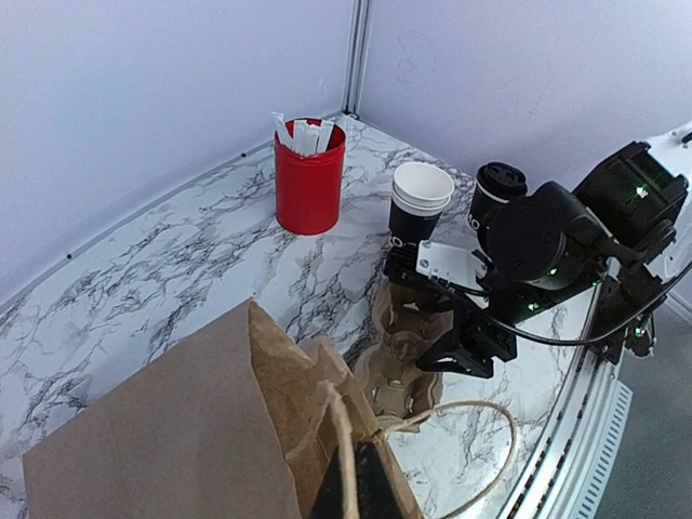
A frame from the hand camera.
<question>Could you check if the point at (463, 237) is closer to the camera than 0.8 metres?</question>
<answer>Yes</answer>
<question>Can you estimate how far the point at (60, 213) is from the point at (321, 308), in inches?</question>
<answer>18.1 inches</answer>
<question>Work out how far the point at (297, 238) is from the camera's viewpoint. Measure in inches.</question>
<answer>22.5 inches</answer>
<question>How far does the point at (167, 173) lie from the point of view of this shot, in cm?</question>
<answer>60.8 centimetres</answer>
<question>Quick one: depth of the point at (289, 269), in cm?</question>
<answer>52.7 centimetres</answer>
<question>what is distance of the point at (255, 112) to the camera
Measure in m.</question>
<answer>0.700 metres</answer>
